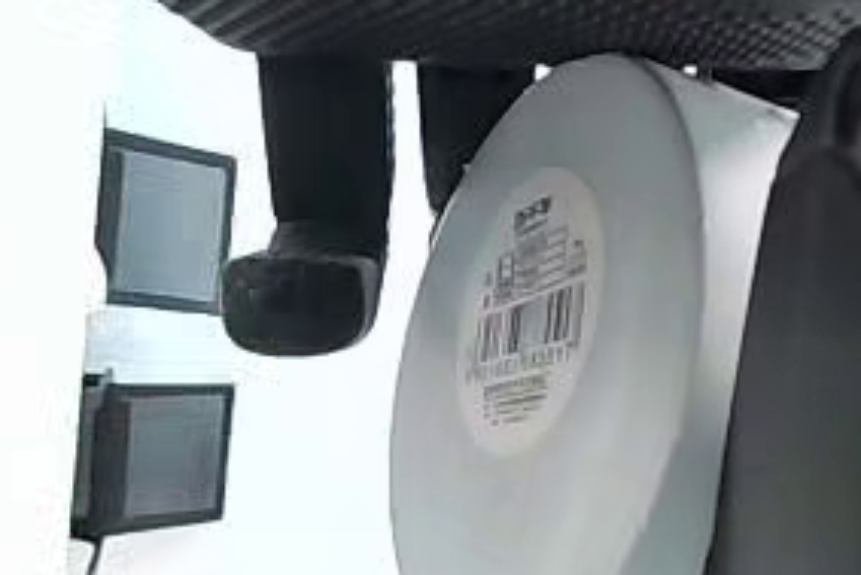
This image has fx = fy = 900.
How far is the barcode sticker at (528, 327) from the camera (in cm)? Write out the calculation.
True size ~ 3.0 cm
Edge pixels: (503, 455), (560, 172)
Size in the image = sqrt((560 - 503)**2 + (455 - 172)**2) = 289 px
Depth = focal length * true size / size in the image = 900 * 3.0 / 289 = 9.3 cm
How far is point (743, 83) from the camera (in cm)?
10.0
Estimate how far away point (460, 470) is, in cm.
9.6
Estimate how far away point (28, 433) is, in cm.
65.8
